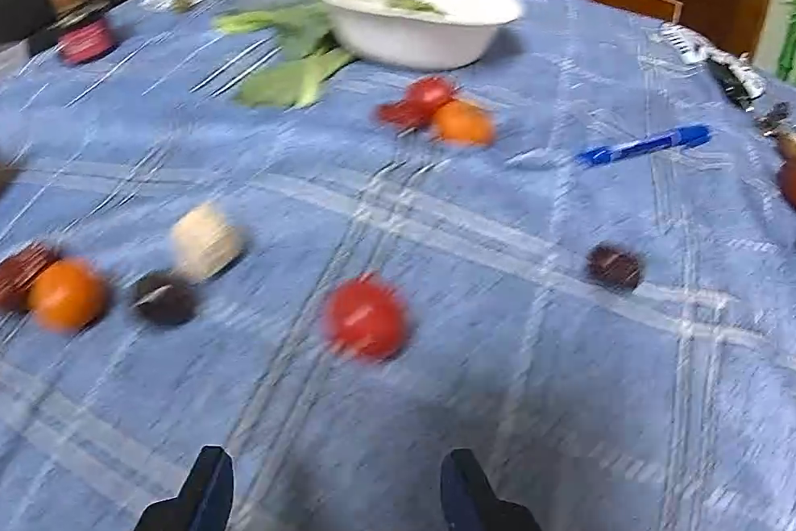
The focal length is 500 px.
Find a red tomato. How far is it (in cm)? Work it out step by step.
Position in the image: (366, 324)
Endpoints: (366, 275), (366, 358)
Apparent size = 358 − 275 = 83 px
Actual size ≈ 3.1 cm
Distance = focal length × actual size / apparent size = 500 × 3.1 / 83 = 18.7 cm
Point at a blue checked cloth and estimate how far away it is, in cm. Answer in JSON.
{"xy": [684, 422], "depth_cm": 15.4}
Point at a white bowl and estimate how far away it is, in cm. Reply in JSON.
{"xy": [478, 8], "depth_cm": 30.6}
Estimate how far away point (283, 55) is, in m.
0.342
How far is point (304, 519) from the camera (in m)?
0.154
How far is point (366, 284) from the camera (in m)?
0.180
